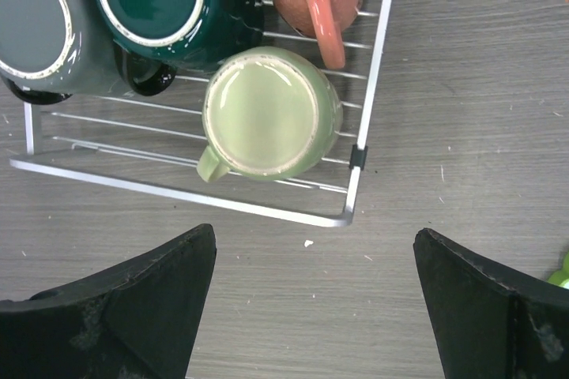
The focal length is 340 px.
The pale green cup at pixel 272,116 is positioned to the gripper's left.
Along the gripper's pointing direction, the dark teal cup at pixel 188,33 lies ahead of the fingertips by 12.4 centimetres.
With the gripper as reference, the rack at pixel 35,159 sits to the left.
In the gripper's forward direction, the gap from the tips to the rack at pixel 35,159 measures 13.4 centimetres.
